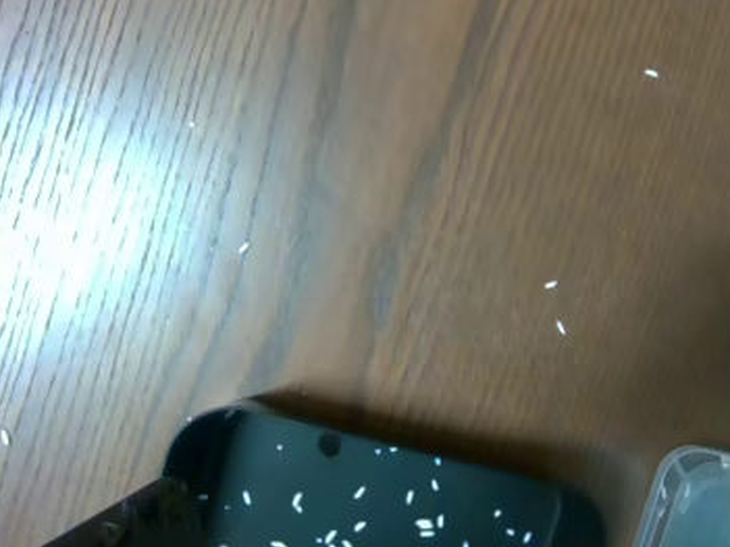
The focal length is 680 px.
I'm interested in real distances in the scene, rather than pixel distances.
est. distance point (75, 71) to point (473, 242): 18.5 centimetres
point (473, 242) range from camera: 31.1 centimetres
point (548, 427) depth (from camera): 31.7 centimetres
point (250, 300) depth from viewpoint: 31.4 centimetres
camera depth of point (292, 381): 31.6 centimetres
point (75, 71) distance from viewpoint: 30.8 centimetres
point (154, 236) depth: 31.3 centimetres
